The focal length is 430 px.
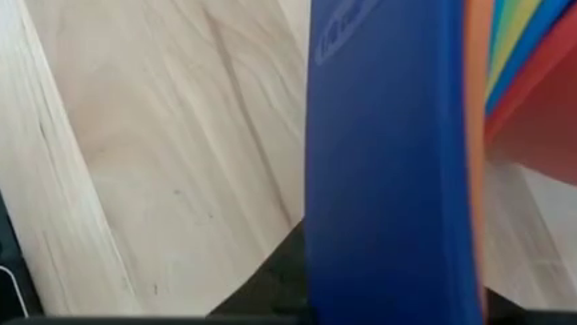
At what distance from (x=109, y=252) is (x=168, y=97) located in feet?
0.214

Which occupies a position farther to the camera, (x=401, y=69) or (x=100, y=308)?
(x=100, y=308)

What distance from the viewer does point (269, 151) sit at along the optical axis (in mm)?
150

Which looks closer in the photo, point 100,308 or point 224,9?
point 224,9

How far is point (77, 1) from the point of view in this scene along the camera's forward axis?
16.7cm

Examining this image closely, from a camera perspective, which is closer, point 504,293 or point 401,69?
point 401,69

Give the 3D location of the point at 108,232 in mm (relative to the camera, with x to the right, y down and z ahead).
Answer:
(-70, 27, 169)

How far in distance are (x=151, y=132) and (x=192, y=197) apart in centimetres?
2.9

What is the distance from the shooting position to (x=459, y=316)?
0.154 ft

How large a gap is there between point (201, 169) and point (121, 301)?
0.207 feet

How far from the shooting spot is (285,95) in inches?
5.80

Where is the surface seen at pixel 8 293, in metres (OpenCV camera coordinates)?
(-0.105, 0.049, 0.162)

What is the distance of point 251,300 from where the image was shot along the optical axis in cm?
6.3

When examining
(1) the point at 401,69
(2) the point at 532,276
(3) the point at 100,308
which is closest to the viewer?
(1) the point at 401,69

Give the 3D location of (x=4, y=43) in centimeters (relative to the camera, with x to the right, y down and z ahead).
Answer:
(-11.8, -5.0, 17.7)

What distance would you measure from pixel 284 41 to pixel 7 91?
121 mm

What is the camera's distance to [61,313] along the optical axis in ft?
0.599

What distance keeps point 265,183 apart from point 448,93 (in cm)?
10.4

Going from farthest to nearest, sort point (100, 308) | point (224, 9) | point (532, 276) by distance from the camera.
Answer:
point (100, 308) > point (224, 9) > point (532, 276)

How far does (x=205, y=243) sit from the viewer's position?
15.8cm

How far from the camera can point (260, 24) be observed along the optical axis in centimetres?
14.8

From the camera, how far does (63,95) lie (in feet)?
0.562
